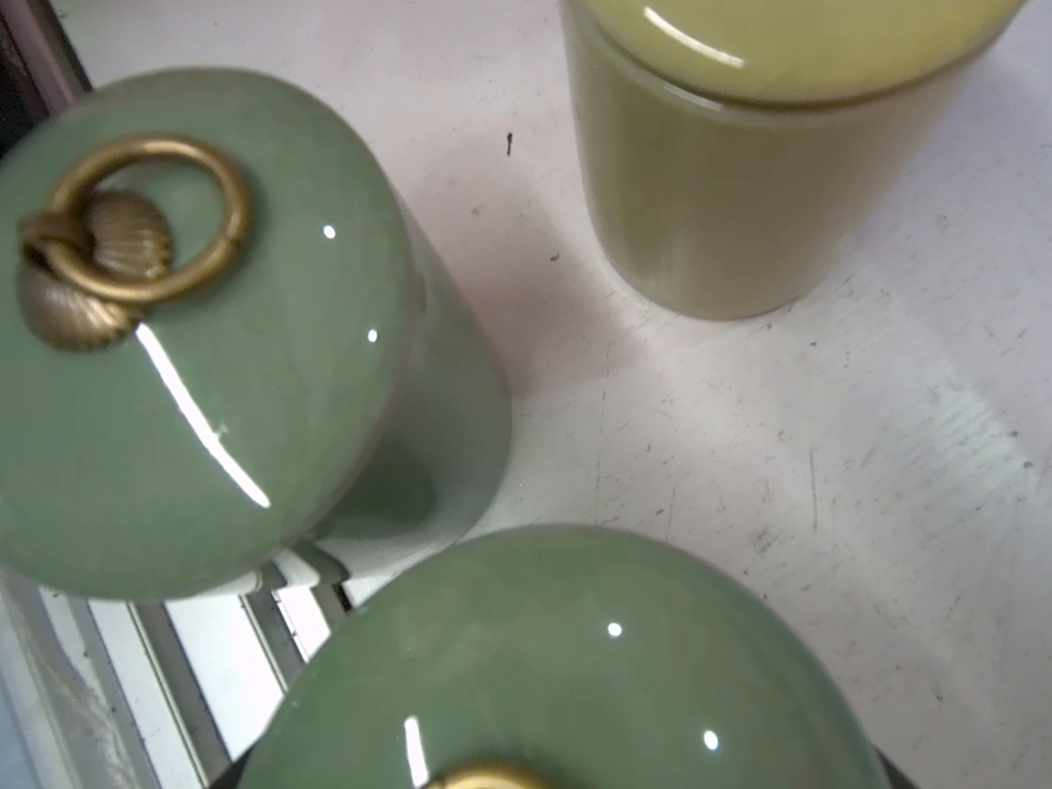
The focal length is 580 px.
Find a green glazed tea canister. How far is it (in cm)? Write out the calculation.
Location: (209, 378)
Opposite edges: (169, 71), (234, 579)
Size in pixels = √((234 - 169)² + (579 - 71)²) = 512 px
Physical size ≈ 7.2 cm
Depth = focal length × physical size / size in pixels = 580 × 7.2 / 512 = 8.2 cm
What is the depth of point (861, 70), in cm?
7.9
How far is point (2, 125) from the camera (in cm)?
18.8
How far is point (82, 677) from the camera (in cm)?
16.2
